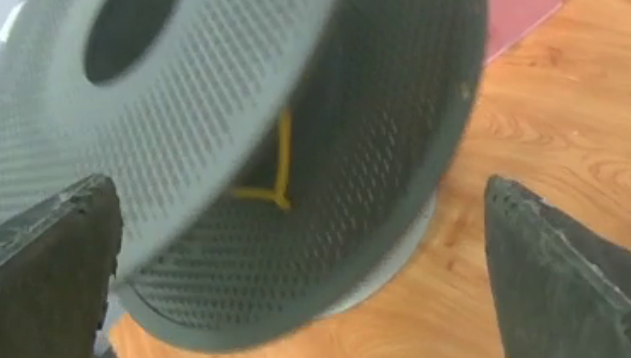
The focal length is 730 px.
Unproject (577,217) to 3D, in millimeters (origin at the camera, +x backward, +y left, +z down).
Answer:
(-512, -183, 26)

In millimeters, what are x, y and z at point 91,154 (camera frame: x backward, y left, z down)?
(-220, 67, -8)

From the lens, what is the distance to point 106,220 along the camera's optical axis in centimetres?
14.1

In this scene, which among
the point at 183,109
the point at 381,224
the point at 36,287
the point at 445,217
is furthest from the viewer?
the point at 445,217

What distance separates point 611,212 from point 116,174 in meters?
0.389

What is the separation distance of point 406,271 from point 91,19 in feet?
1.254

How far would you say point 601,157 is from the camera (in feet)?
1.734

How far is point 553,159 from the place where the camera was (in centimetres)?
55.7

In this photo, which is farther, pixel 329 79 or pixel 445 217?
pixel 445 217

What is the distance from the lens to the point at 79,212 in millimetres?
126

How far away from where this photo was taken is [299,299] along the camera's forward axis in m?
0.230

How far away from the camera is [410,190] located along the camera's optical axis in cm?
21.4

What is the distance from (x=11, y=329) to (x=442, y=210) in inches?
20.45

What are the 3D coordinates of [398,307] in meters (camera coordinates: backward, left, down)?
(-0.567, -0.063, 0.096)

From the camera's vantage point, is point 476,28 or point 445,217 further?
point 445,217

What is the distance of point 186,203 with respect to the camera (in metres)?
0.179

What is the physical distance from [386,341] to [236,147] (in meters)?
0.408

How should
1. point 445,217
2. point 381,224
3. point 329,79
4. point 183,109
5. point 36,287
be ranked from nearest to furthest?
1. point 36,287
2. point 183,109
3. point 381,224
4. point 329,79
5. point 445,217

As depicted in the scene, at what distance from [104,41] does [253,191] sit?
73 millimetres

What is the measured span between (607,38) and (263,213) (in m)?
0.451

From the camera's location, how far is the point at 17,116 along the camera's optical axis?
266 millimetres

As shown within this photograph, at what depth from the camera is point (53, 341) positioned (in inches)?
4.57
